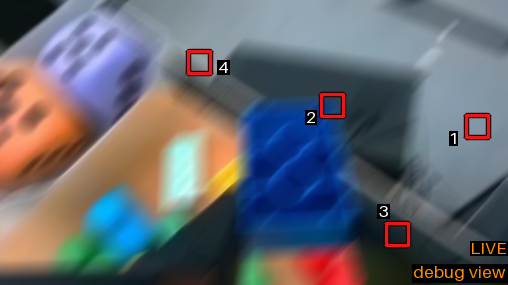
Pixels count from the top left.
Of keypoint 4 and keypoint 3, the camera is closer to keypoint 3.
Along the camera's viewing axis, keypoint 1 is 1161 mm out.
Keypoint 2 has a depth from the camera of 735 mm.
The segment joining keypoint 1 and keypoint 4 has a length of 1132 mm.
